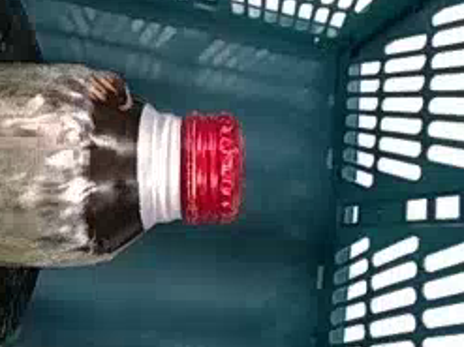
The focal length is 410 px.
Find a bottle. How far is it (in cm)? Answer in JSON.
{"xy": [2, 165], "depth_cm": 12.3}
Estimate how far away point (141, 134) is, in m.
0.134
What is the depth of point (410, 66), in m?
0.252
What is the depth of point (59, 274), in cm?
27.5
